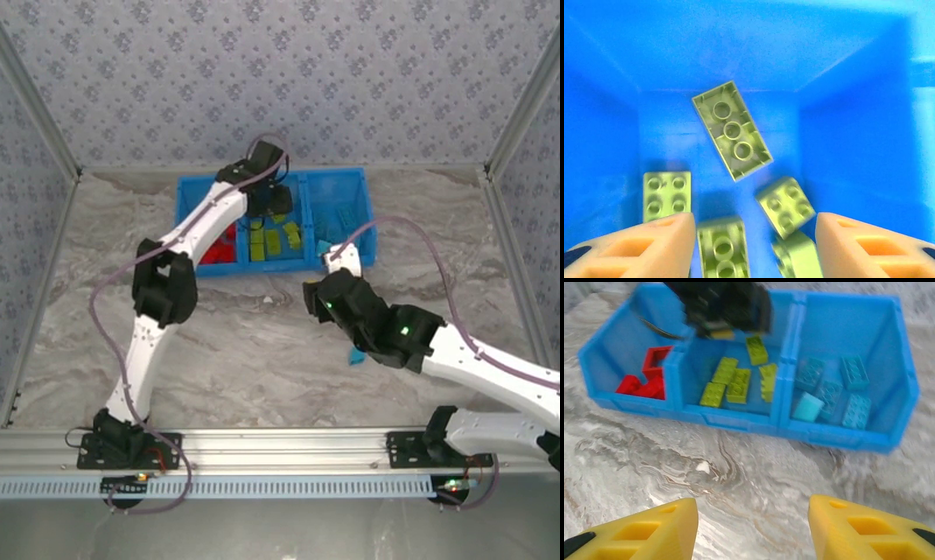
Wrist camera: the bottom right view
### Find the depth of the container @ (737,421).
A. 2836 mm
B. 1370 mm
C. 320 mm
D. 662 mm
C

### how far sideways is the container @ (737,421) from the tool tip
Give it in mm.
Left by 18 mm.

